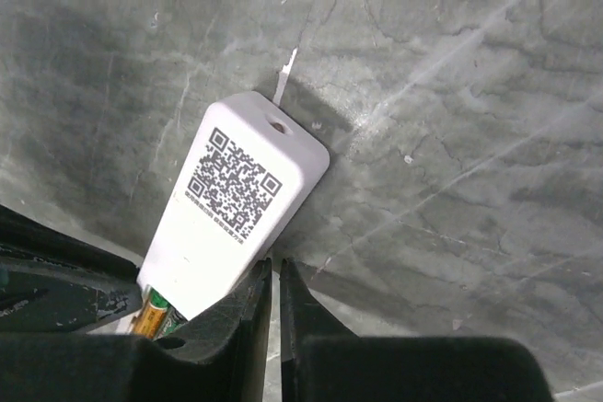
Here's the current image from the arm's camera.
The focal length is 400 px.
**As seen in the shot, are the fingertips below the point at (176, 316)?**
No.

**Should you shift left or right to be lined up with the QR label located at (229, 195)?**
Compared with the jaws, the QR label located at (229, 195) is off to the left.

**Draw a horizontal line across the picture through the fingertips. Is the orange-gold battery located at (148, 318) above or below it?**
The orange-gold battery located at (148, 318) appears below the fingertips in the picture.

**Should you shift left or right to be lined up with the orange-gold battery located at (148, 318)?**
Compared with the jaws, the orange-gold battery located at (148, 318) is off to the left.

